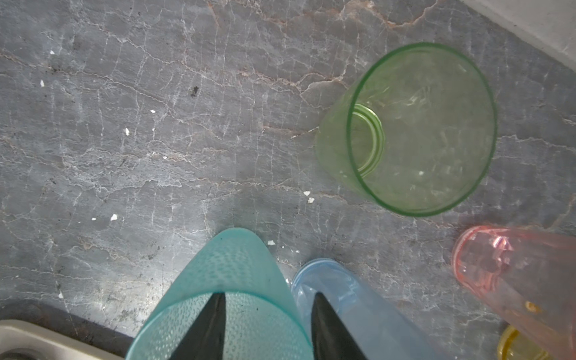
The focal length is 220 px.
Between the point at (438, 218) and the point at (133, 321), which is at greater depth?
The point at (438, 218)
checking depth order, the point at (375, 274) or the point at (149, 111) nearer the camera?
The point at (149, 111)
Which is closer to where the photo was taken from, the point at (198, 222) or the point at (424, 297)?
The point at (198, 222)
What's the 3D distance the point at (438, 218) to the point at (375, 274)? No need to be exact. Write numbers in words.
Eight centimetres
